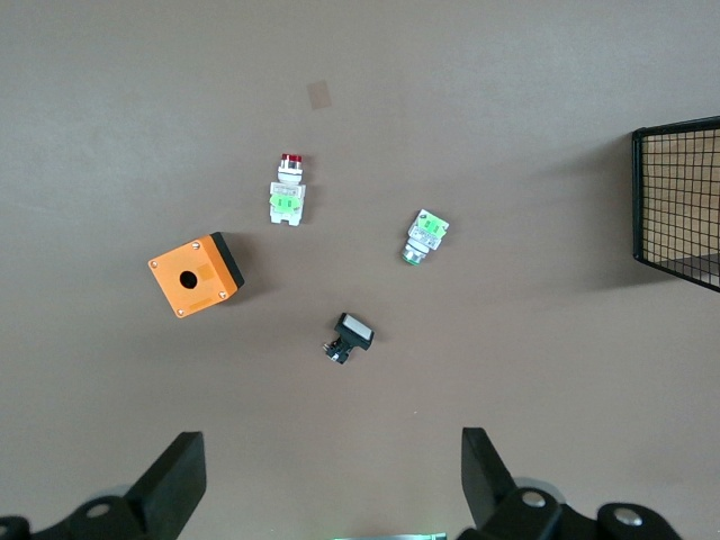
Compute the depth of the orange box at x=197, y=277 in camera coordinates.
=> 505 millimetres
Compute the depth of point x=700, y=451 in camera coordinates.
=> 603 millimetres
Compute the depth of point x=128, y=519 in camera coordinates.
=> 100 millimetres
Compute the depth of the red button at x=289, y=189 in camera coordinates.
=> 515 millimetres
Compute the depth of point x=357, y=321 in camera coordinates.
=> 567 millimetres
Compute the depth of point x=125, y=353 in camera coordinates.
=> 605 millimetres
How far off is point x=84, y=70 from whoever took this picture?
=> 512 millimetres
